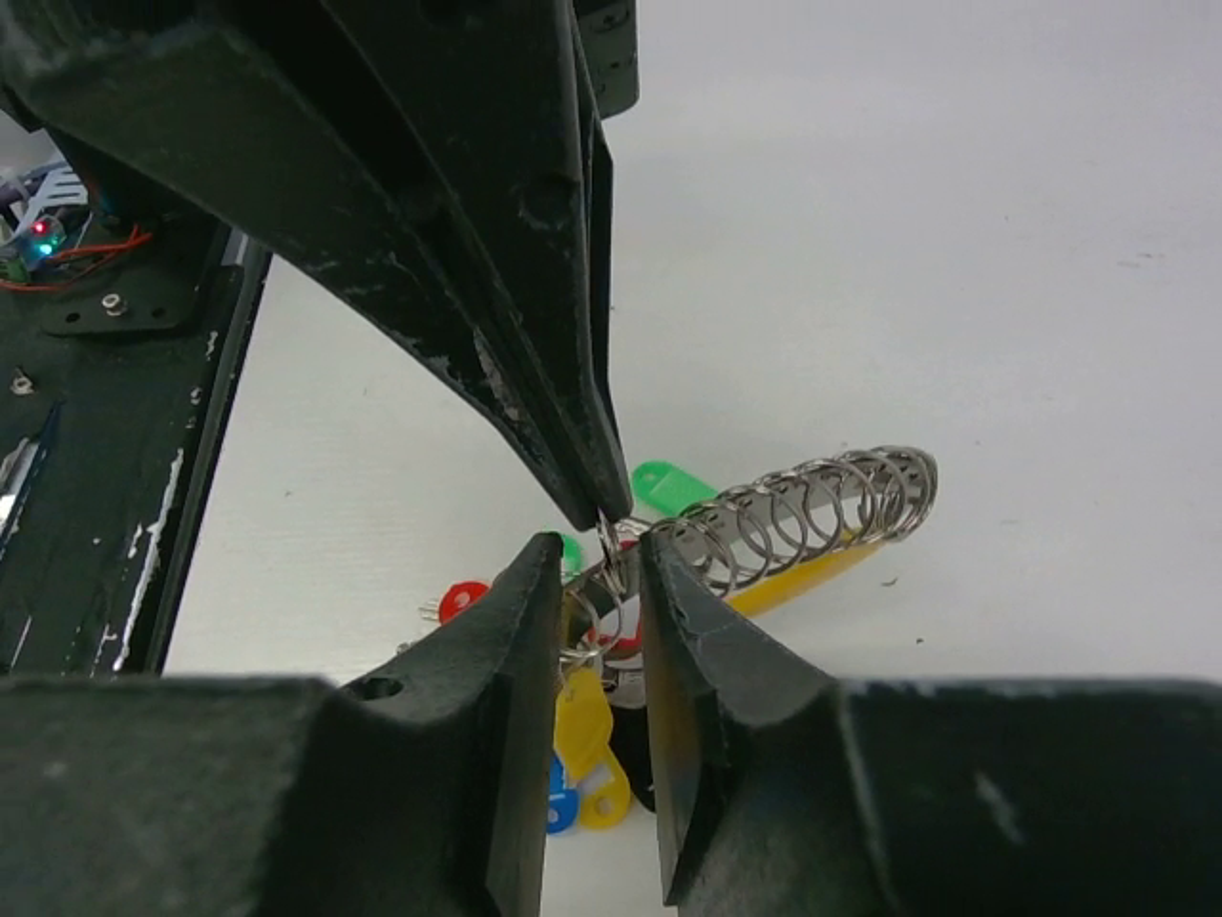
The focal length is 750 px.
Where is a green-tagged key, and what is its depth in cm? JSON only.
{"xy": [663, 486], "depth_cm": 30.1}
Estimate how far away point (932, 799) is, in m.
0.030
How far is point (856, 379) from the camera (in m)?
0.337
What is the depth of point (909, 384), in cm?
33.5
